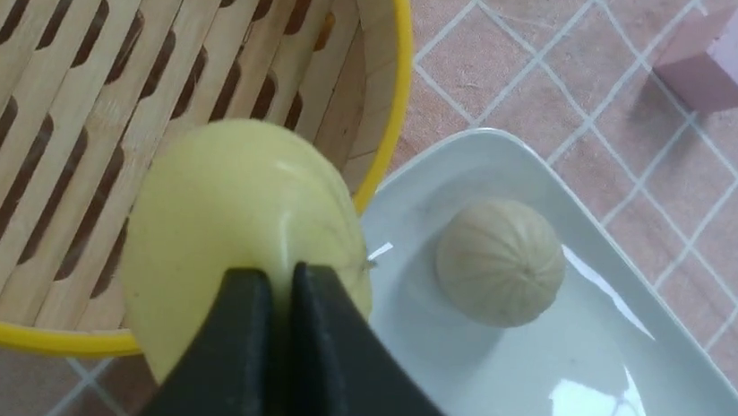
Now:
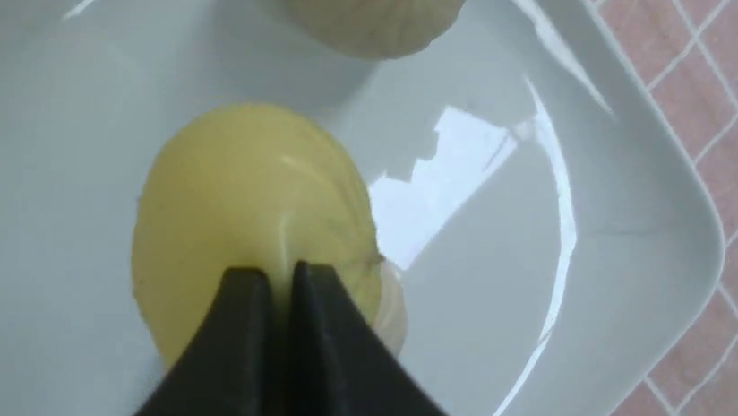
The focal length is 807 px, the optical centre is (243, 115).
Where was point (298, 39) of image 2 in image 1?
[449, 312]
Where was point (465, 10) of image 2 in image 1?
[561, 292]
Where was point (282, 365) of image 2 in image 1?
on the gripper
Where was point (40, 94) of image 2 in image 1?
hidden
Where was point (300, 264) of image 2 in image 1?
on the gripper
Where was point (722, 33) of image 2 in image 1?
out of view
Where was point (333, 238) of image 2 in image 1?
moved
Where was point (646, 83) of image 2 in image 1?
[707, 341]
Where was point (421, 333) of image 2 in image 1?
out of view
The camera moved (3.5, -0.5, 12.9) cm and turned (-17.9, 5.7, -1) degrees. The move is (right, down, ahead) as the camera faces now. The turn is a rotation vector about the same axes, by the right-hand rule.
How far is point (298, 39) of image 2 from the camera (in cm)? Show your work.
Same point in image 1: (449, 312)
Lens distortion: small
Corrected for the turn = (449, 312) rotated by (17.9, -5.7, 1) degrees = (359, 57)
Disparity in x = 359 - 298 = 61 px
Pixels from centre = 359 - 243 = 116 px
Depth = (focal length · move right - pixels from centre · move ahead) / disparity = (807 · 3.5 - 116 · 12.9) / 61 = (2824.5 - 1496.4) / 61 = 1328.1 / 61 = 21.8 cm
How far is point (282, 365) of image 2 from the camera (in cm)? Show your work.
Same point in image 1: it moves with the camera, so can't triangulate
Estimated depth ≈ 10.5 cm
